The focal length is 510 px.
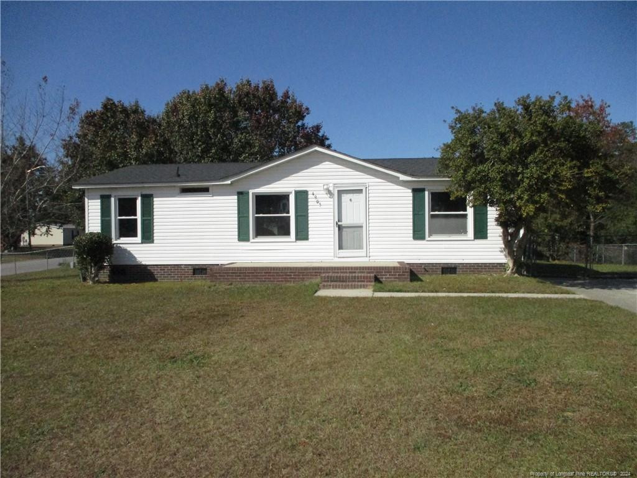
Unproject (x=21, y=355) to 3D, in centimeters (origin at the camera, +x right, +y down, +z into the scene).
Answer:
(-370, 144, 640)

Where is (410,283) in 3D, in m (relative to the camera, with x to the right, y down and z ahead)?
(2.13, 1.03, 11.87)

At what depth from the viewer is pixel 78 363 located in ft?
19.6

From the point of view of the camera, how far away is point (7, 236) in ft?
64.6

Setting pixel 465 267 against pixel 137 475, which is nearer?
pixel 137 475

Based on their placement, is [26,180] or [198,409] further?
[26,180]

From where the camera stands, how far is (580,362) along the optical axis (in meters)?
5.58

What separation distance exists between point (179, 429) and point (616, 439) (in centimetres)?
334

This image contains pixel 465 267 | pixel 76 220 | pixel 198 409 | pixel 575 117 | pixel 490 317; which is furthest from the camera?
pixel 76 220

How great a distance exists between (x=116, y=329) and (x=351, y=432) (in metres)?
4.97

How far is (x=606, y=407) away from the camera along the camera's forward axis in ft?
14.3

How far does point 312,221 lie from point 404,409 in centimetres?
1009

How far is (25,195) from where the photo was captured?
16.9 metres

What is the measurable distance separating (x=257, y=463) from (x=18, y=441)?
77.5 inches

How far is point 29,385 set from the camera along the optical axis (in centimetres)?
525

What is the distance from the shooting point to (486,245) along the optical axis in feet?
45.6

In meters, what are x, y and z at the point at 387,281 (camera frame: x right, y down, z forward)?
(1.65, 1.01, 12.24)

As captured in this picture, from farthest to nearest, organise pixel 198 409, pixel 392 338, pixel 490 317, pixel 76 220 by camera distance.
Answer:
pixel 76 220, pixel 490 317, pixel 392 338, pixel 198 409

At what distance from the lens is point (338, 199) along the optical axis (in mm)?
14219

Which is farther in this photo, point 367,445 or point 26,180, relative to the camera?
point 26,180

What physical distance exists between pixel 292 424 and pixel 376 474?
957mm

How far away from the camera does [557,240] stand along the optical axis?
20266mm

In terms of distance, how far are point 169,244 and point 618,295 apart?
11.3 meters
